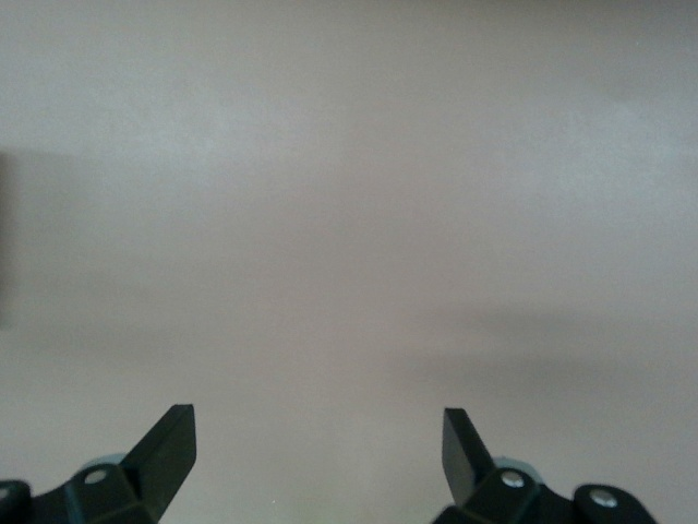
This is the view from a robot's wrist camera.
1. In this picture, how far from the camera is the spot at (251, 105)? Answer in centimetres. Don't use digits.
Fifty-five centimetres.
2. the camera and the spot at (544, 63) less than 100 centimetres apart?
Yes.
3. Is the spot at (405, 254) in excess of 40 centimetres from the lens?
Yes.
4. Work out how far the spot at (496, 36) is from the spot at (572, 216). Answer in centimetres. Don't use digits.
Twenty-five centimetres.
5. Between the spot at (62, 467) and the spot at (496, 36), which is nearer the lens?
The spot at (496, 36).
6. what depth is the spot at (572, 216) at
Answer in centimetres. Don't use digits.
Fifty-six centimetres.
